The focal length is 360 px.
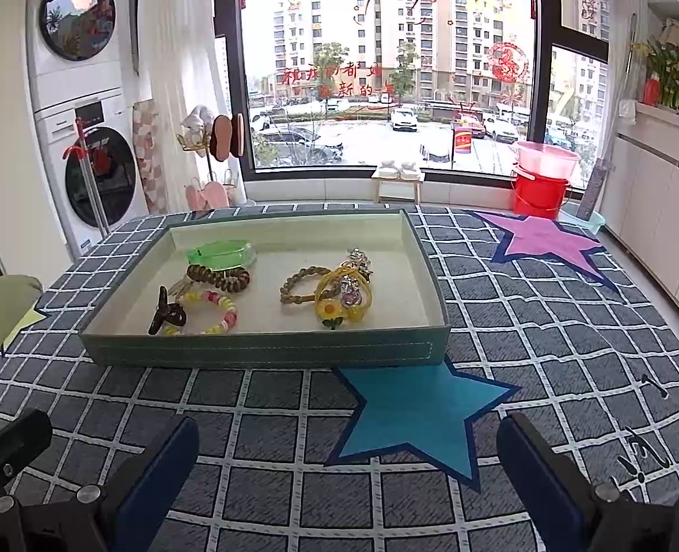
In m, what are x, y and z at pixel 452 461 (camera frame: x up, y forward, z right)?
(-0.104, 0.173, 0.064)

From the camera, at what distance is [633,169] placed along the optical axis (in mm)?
1341

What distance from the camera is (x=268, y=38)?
5.523 feet

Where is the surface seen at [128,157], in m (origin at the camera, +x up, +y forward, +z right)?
(0.651, 1.551, -1.097)

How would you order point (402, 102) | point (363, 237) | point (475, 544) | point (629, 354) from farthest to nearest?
point (402, 102) → point (363, 237) → point (629, 354) → point (475, 544)

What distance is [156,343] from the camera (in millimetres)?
228

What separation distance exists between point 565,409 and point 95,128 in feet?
6.09

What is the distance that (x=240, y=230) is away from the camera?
0.40 meters

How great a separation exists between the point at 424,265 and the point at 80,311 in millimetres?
366

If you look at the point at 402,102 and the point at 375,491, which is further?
the point at 402,102

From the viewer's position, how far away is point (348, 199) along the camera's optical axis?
207.9cm

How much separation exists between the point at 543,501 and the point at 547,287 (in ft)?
1.01

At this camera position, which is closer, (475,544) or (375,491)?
(475,544)

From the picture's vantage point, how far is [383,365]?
0.24 meters

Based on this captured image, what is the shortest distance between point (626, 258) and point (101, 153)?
8.933 ft

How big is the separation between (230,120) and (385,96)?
864mm

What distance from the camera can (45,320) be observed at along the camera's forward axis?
1.005ft

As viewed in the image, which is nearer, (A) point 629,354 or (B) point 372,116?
(A) point 629,354

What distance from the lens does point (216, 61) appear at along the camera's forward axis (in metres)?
1.64

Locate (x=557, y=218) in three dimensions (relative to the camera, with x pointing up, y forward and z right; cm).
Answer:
(35.3, 169.5, 120.9)

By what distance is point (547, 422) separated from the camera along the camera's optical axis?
0.616 ft

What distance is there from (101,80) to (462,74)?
73.37 inches

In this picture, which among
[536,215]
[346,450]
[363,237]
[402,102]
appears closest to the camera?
[346,450]
